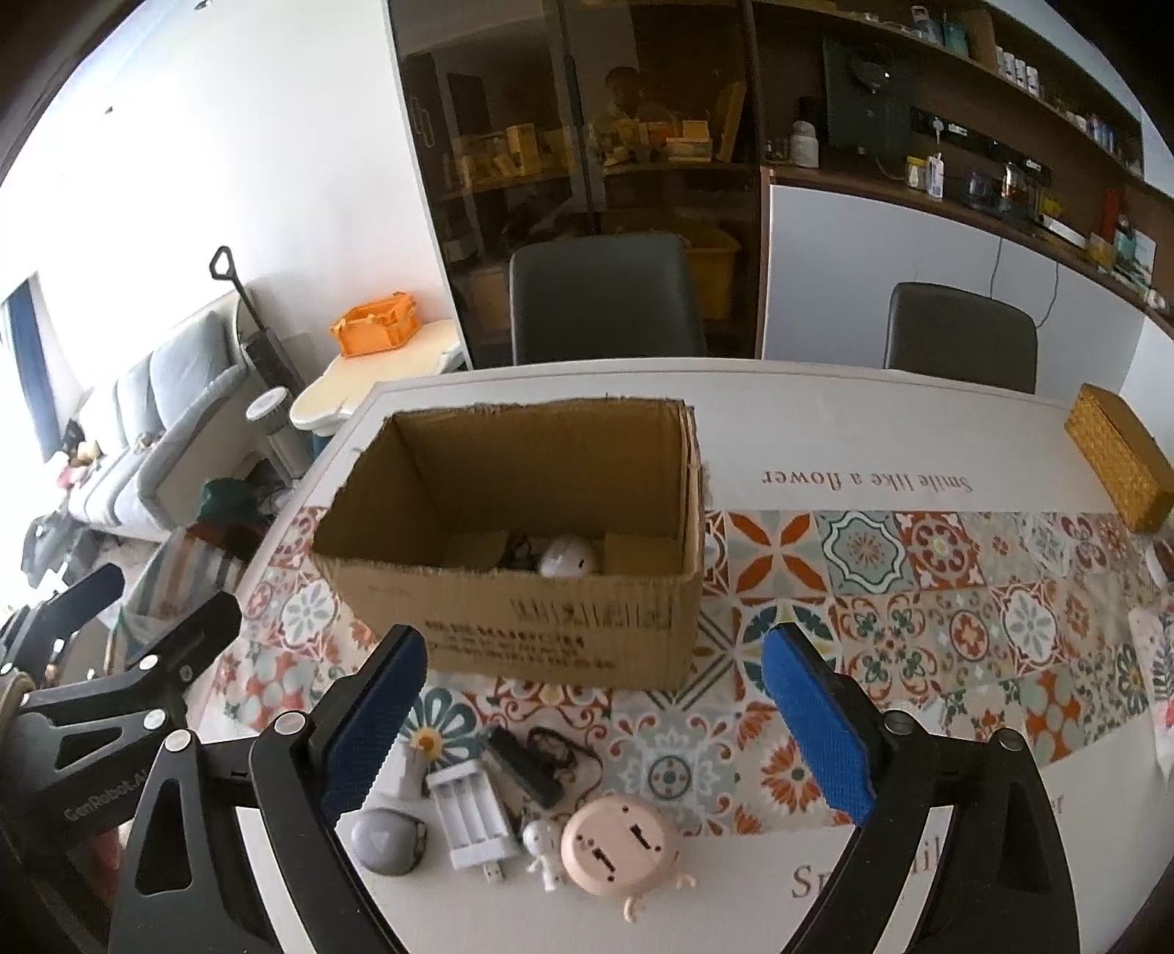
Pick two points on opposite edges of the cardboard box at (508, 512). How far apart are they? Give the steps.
Actual size ≈ 19.8 cm
Edge pixels: (499, 675), (514, 405)
Size in the image = √((514 − 499)² + (675 − 405)²) = 270 px
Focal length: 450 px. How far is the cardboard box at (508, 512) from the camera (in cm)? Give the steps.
Distance from the camera = focal length × actual size ÷ size in the image = 450 × 19.8 ÷ 270 = 33.0 cm
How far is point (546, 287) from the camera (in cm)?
86.4
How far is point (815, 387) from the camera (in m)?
0.561
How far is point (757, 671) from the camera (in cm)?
31.5
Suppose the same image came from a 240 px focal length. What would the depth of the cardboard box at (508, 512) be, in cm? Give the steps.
Distance from the camera = focal length × actual size ÷ size in the image = 240 × 19.8 ÷ 270 = 17.6 cm
